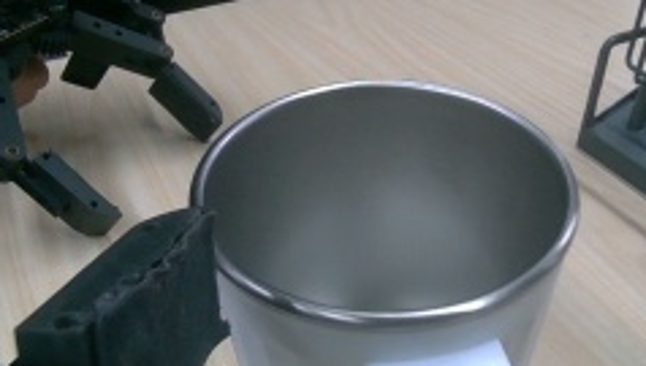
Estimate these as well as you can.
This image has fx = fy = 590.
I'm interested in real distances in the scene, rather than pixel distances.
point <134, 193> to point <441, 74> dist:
20.0 centimetres
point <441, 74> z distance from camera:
37.7 centimetres
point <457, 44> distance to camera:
40.9 centimetres
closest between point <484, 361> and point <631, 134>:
Point <484, 361>
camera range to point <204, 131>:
32.4 centimetres
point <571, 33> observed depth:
41.9 centimetres
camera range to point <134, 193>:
29.8 centimetres
